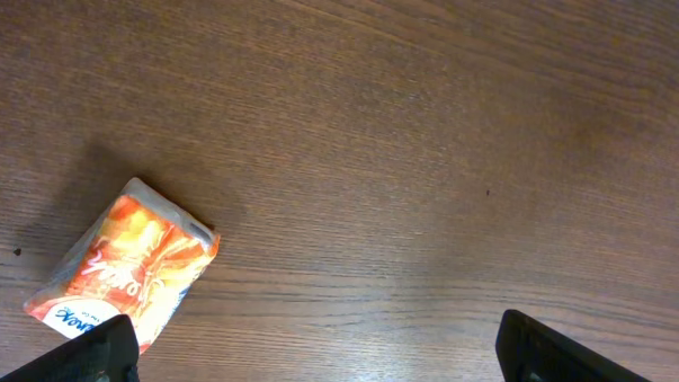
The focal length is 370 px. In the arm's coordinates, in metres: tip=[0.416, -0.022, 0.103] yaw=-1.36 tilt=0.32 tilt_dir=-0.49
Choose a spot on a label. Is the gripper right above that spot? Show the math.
Label: at (74, 316)
Where the gripper would land: (275, 222)
Offset right in the picture ≈ -0.094 m
Offset up in the picture ≈ -0.033 m
Picture right, in the arm's axes = (cos(yaw), sin(yaw)) = (cos(-1.36), sin(-1.36)) = (0.209, -0.978)
Picture up, in the arm's axes = (-sin(yaw), cos(yaw)) = (0.978, 0.209)
Move = offset right × picture right + offset up × picture up = -0.094 × (0.209, -0.978) + (-0.033) × (0.978, 0.209) = (-0.052, 0.085) m
New position = tip + move = (0.416, -0.022) + (-0.052, 0.085) = (0.364, 0.063) m
Distance to move = √((-0.052)² + 0.085²) = 0.100 m
Lined up (within 0.02 m)? 0.100 ≥ 0.02, so no
